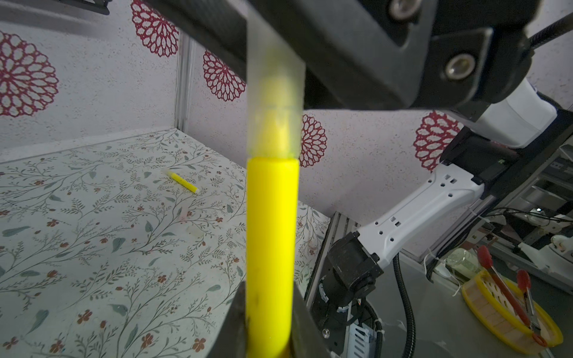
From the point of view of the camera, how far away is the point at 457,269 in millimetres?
617

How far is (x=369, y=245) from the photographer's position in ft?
1.141

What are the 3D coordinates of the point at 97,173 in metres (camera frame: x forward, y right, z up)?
(0.518, -0.444, 0.009)

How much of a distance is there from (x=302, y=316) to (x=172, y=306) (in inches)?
13.92

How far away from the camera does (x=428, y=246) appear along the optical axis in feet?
1.979

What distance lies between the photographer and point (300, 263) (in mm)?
481

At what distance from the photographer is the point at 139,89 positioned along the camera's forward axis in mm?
691

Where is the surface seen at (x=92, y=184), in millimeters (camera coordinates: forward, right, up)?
(484, -426, -17)

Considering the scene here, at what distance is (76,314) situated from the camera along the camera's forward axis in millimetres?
290

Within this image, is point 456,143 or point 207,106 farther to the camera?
point 207,106

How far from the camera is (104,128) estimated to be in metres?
0.649

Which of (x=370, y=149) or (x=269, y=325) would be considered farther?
(x=370, y=149)

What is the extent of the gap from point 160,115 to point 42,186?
44.6cm

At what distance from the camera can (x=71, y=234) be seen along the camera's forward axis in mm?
376

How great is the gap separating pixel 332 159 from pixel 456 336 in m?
0.489

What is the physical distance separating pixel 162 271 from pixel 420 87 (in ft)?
1.447

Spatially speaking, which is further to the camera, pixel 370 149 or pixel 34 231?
pixel 370 149

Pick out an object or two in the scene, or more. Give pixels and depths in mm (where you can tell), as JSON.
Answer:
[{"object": "yellow pen", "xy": [269, 232]}, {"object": "yellow basket", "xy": [508, 312], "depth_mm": 462}, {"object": "faint clear cap", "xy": [193, 230]}, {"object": "clear pen cap", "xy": [275, 124]}]
